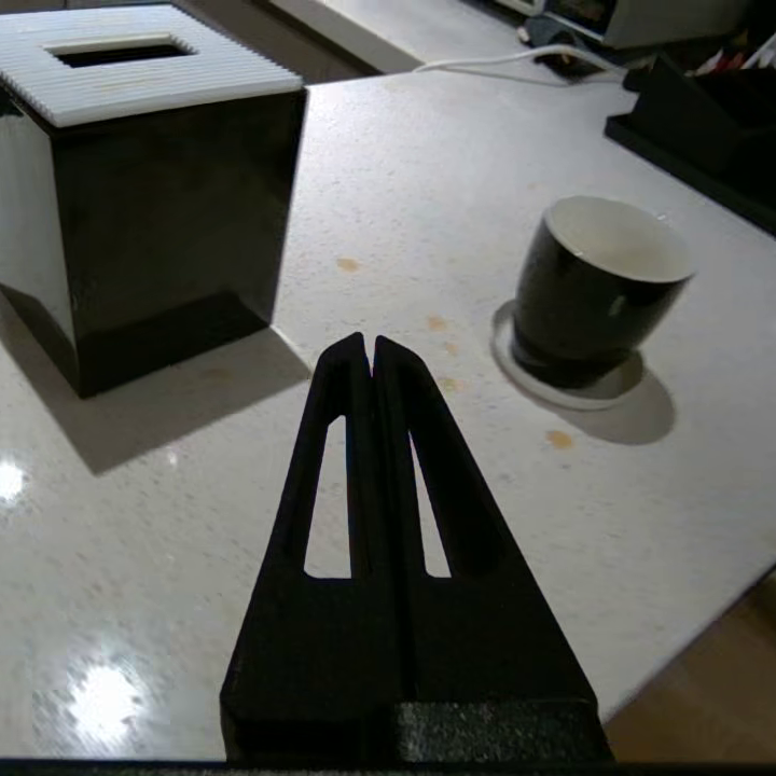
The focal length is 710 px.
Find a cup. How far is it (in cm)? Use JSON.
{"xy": [595, 287], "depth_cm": 38.7}
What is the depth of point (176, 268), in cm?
35.7
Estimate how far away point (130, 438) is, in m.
0.36
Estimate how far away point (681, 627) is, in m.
0.34
